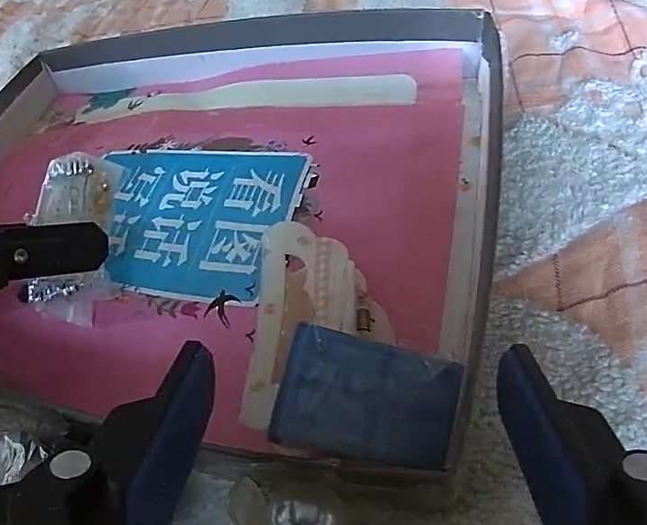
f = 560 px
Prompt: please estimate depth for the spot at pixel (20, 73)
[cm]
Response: 32.4 centimeters

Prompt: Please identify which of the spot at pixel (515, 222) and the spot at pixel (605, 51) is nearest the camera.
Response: the spot at pixel (515, 222)

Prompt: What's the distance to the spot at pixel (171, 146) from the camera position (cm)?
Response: 27.9 centimeters

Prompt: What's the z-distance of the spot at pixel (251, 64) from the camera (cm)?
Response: 30.8 centimeters

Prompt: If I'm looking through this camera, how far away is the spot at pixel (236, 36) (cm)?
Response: 30.0 centimeters

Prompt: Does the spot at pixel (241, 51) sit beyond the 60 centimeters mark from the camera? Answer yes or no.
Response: no

